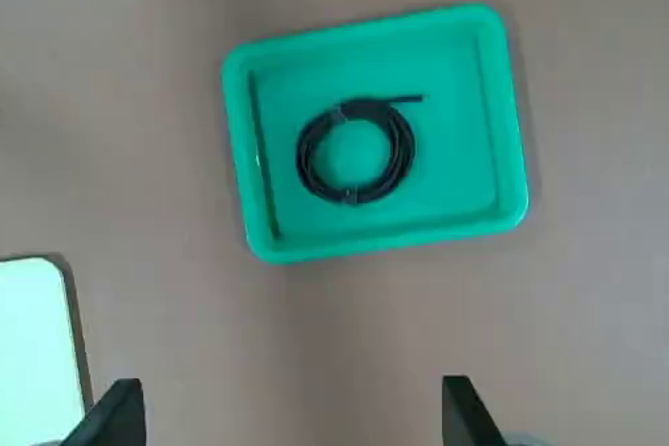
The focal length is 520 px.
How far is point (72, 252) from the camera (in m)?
0.670
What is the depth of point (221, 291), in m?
0.655
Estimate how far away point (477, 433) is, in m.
0.108
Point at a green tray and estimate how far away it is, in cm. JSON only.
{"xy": [463, 190], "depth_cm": 62.3}
